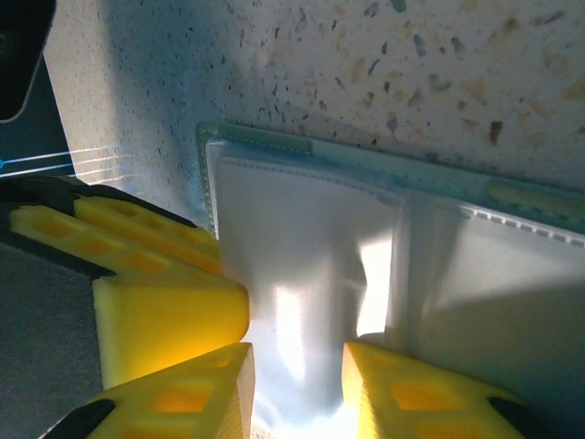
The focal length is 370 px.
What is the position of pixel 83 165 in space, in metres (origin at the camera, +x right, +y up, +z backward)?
(-0.246, 0.064, -0.431)

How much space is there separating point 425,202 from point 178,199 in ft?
0.49

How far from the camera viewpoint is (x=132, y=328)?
7.9 cm

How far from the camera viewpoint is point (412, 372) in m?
0.07

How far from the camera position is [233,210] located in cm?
10.9

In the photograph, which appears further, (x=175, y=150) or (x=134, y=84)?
(x=134, y=84)

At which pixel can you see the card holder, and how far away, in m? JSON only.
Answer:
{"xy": [517, 277], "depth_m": 0.059}

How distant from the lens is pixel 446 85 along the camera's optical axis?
0.06 meters

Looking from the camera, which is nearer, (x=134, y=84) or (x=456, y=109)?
(x=456, y=109)

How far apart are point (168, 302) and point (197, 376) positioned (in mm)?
20

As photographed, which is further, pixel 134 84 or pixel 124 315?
pixel 134 84

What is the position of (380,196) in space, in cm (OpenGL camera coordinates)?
(1.7, 0.5, -7.2)

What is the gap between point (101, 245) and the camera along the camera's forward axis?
93mm

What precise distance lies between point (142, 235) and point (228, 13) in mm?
71

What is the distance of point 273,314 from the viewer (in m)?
0.11

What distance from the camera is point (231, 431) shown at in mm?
64

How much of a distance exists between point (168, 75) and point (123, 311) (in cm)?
11.5

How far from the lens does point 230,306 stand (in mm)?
98
